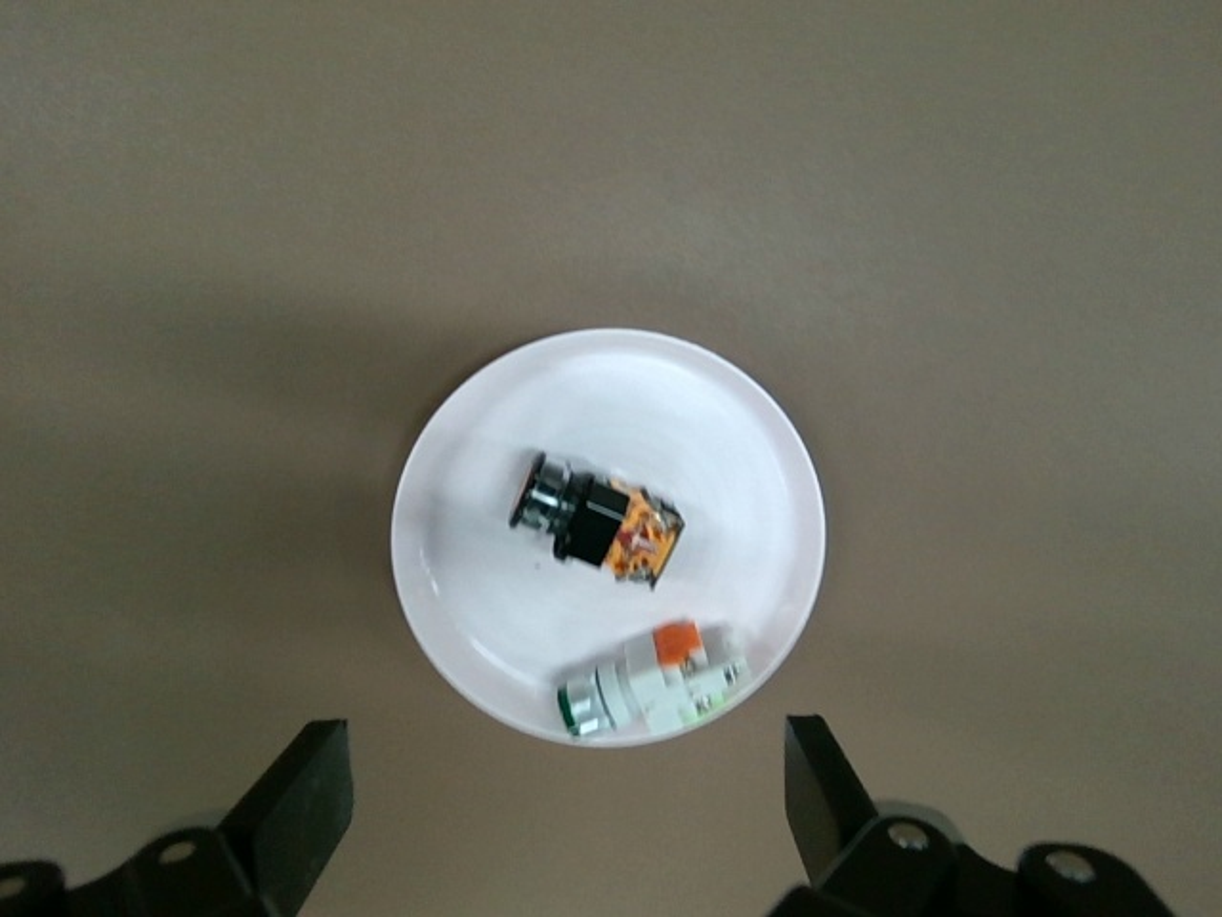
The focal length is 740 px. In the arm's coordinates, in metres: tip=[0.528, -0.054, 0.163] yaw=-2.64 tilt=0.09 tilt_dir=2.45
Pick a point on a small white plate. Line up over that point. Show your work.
Small white plate: pixel (638, 405)
Going straight down, the gripper lands at: (573, 542)
Gap right in the image ≈ 0.028 m
Gap up in the image ≈ 0.052 m
Image right, in the arm's axes = (cos(yaw), sin(yaw)) = (cos(-2.64), sin(-2.64)) = (-0.877, -0.481)
Image up, in the arm's axes = (-sin(yaw), cos(yaw)) = (0.481, -0.877)
Move = gap right × image right + gap up × image up = 0.028 × (-0.877, -0.481) + 0.052 × (0.481, -0.877) = (0.000, -0.059) m
Goal = tip + move = (0.528, -0.054) + (0.000, -0.059) = (0.528, -0.113) m
Distance to move = √(0.000² + (-0.059)²) = 0.059 m
Lined up before moving (within 0.02 m)? 0.059 ≥ 0.02, so no
